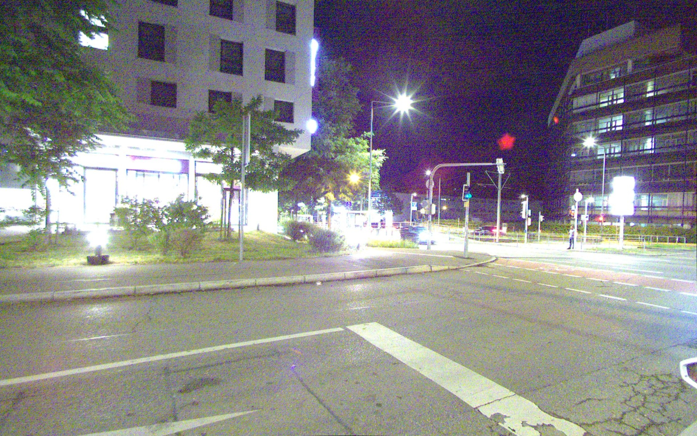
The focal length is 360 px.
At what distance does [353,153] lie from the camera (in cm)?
2897

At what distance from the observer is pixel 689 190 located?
46.0 metres

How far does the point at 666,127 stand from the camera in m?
48.1

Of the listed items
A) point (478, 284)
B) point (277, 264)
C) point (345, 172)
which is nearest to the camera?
point (478, 284)

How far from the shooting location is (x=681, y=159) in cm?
4655

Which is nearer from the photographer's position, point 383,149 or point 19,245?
point 19,245

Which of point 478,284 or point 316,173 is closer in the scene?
point 478,284

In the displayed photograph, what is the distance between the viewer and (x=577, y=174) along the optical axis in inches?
2274

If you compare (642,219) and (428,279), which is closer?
(428,279)

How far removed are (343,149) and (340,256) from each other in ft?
72.7

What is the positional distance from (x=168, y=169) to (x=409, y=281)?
52.7ft

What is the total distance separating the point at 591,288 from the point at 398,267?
449 centimetres

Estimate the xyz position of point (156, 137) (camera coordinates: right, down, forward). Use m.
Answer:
(-8.86, -3.62, 16.26)

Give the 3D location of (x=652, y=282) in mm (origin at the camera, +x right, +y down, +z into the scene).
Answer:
(7726, 1525, 9151)

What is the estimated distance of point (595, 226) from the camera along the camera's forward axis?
166ft

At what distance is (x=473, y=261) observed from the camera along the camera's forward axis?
42.3ft

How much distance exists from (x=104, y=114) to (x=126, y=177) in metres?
11.4

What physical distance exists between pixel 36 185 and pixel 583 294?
12699 millimetres

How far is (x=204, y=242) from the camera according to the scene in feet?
41.3

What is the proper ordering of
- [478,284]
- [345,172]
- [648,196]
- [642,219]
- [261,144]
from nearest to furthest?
[478,284]
[261,144]
[345,172]
[642,219]
[648,196]

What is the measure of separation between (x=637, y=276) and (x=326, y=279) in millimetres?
8908

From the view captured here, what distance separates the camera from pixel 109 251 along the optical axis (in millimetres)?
9577

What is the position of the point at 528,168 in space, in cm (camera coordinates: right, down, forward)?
(1814, -516, 3664)
